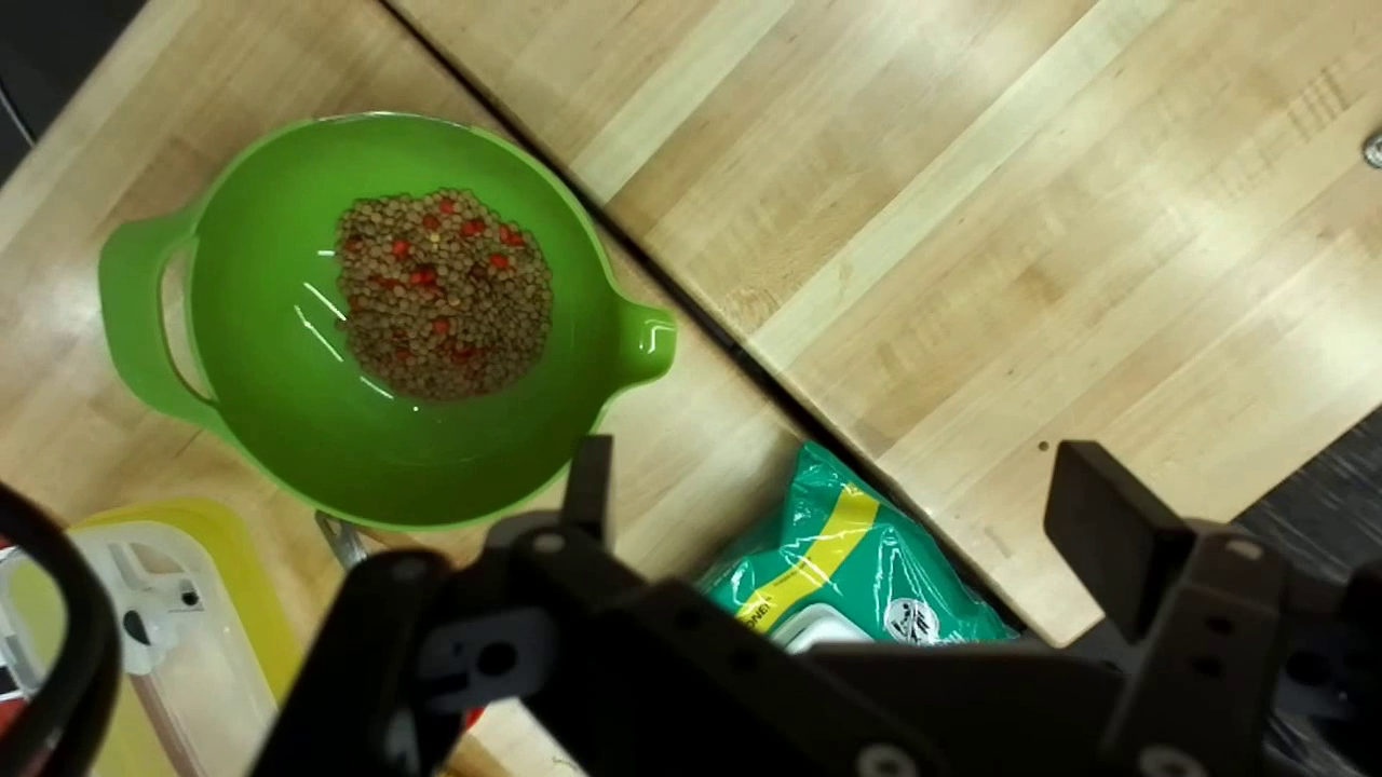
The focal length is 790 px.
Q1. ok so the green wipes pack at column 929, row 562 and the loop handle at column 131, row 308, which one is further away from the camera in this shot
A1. green wipes pack

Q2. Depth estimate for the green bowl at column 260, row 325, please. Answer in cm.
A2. 36.9

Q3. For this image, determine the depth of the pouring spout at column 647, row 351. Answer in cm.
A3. 35.3

